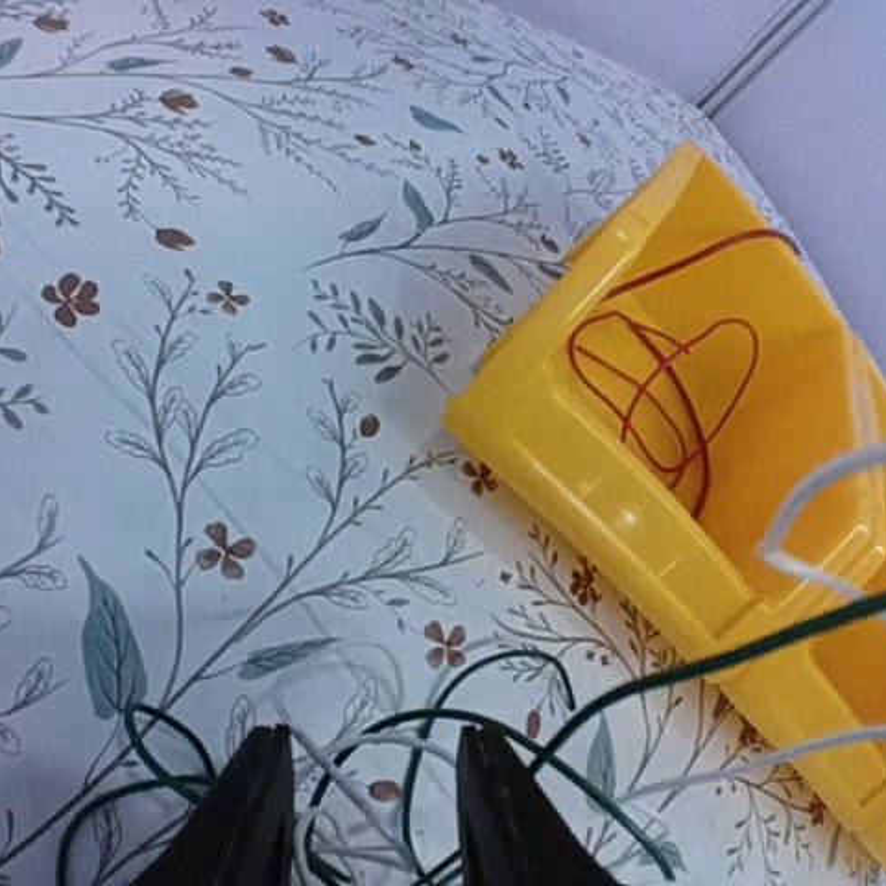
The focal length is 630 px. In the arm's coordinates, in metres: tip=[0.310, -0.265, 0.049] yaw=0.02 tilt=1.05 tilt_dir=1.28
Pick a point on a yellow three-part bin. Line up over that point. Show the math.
Yellow three-part bin: at (661, 497)
Where the gripper would land: (284, 755)
Offset right in the image ≈ 0.085 m
Offset up in the image ≈ 0.062 m
Image right, in the arm's axes = (cos(yaw), sin(yaw)) = (cos(0.02), sin(0.02)) = (1.000, 0.020)
Image up, in the arm's axes = (-sin(yaw), cos(yaw)) = (-0.020, 1.000)
Move = offset right · image right + offset up · image up = 0.085 · (1.000, 0.020) + 0.062 · (-0.020, 1.000) = (0.084, 0.064) m
Target = tip + move = (0.310, -0.265) + (0.084, 0.064) = (0.394, -0.201) m
Length of the move = √(0.084² + 0.064²) = 0.106 m
Lined up before moving (within 0.02 m)? 0.106 ≥ 0.02, so no
